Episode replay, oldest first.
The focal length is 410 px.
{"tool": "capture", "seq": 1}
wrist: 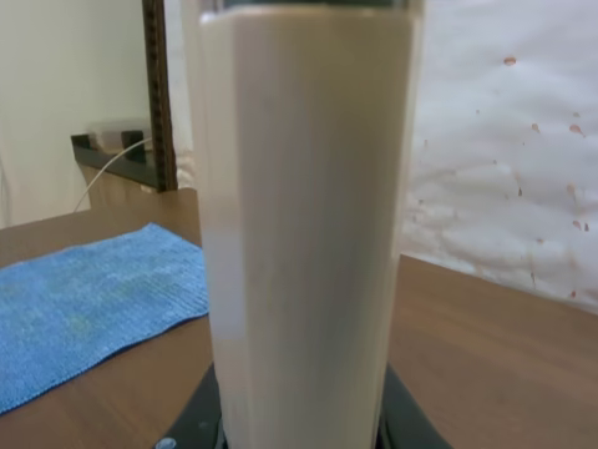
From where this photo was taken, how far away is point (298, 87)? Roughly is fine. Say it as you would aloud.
Two inches.
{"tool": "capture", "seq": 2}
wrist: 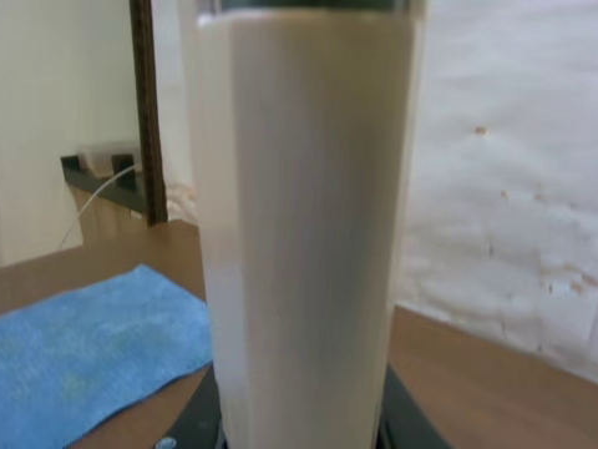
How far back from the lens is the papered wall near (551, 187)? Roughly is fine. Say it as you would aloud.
Seventeen inches.
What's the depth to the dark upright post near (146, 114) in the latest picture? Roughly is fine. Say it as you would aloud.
Thirty-seven inches.
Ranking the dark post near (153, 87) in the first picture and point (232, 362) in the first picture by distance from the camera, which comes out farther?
The dark post near (153, 87) in the first picture.
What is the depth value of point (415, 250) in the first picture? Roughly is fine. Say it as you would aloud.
Twenty-two inches.
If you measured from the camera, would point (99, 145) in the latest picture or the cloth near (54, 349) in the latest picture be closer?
The cloth near (54, 349) in the latest picture.
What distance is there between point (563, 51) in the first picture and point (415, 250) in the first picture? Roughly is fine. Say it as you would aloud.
Eleven inches.
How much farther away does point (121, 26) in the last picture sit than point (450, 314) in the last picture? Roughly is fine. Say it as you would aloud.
Thirty-nine inches.
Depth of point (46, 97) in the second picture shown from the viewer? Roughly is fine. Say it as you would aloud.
Fifty-six inches.
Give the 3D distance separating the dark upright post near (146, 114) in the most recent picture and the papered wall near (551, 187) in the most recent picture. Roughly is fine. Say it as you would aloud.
Thirty-three inches.
